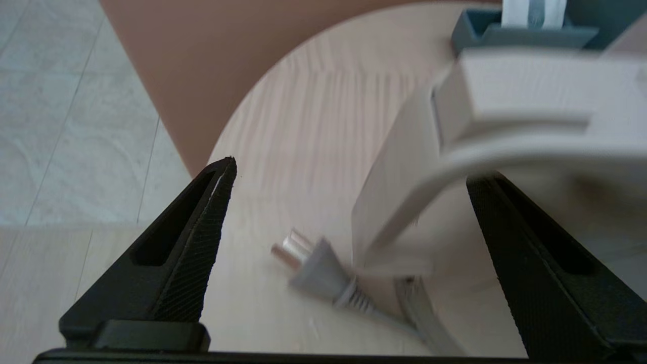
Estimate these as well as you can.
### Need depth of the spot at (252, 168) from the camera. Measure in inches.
~10.2in

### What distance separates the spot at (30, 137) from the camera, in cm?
~107.0cm

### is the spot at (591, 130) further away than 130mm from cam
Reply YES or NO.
NO

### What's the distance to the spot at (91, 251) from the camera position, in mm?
~934mm

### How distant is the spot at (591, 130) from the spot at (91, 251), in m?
~1.145m

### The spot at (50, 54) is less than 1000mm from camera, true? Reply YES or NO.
NO

